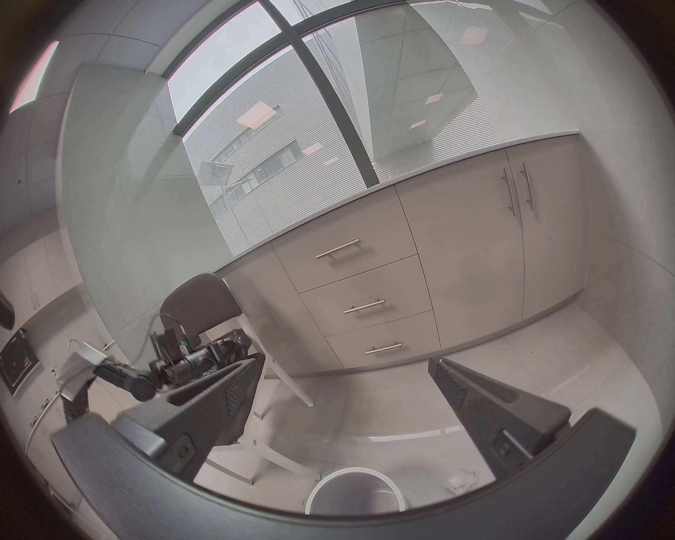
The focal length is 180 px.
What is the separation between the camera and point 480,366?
594 millimetres

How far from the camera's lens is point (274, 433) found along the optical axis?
689 mm

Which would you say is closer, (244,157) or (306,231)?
(306,231)

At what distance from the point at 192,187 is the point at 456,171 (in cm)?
166.7

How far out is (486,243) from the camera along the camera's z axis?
469 millimetres

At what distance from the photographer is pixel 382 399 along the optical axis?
2.271ft

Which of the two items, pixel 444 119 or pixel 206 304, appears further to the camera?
pixel 444 119

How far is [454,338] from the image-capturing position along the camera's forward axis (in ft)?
2.061

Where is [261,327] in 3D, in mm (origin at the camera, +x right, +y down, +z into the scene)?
(-366, 273, 809)

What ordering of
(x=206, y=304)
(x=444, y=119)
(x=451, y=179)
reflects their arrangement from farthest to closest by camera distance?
(x=444, y=119)
(x=206, y=304)
(x=451, y=179)

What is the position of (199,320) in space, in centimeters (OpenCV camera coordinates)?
(-53.1, 19.1, 58.0)

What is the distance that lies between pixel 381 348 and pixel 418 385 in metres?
0.250

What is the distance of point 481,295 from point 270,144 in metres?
1.280

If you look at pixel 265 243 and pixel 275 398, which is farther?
pixel 275 398

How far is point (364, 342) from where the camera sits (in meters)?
0.719

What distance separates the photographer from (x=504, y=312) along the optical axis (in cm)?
54.0

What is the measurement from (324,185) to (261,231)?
535 millimetres

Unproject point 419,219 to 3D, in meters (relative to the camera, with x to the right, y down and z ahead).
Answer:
(0.236, -0.145, 0.491)

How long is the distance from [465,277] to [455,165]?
0.346m

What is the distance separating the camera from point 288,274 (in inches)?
25.81

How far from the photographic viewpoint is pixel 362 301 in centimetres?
64.1

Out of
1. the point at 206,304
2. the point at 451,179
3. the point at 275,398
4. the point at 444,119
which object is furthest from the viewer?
the point at 275,398

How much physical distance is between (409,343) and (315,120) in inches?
46.19
